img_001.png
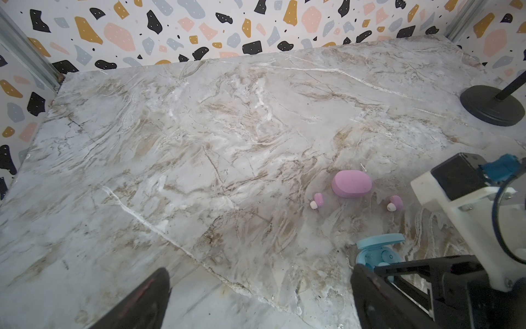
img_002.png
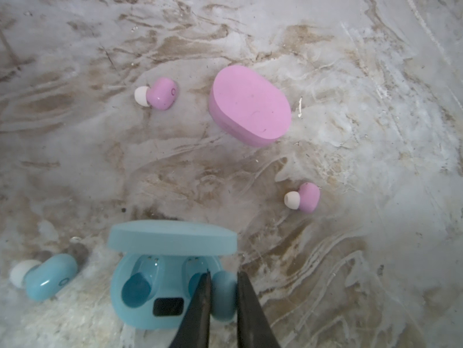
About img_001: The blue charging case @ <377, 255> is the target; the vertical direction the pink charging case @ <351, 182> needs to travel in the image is down.
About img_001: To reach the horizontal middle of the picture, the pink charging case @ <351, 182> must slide left.
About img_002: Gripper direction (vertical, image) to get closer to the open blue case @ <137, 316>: down.
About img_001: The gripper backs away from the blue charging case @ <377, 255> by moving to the left.
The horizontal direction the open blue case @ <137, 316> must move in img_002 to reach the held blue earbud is right.
